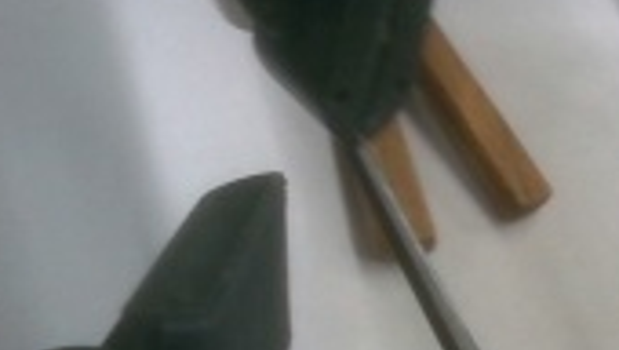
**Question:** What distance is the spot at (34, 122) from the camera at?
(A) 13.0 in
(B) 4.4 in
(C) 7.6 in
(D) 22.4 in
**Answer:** C

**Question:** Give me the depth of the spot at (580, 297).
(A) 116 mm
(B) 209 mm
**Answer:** B

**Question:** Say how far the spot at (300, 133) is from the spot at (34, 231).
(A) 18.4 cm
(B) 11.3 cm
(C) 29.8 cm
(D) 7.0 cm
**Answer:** D

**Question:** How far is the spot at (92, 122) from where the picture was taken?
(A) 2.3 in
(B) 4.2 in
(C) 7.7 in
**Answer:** C

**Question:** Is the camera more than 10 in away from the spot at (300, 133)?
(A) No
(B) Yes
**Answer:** A

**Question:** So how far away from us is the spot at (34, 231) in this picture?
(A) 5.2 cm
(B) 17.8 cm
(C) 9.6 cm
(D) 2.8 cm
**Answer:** B

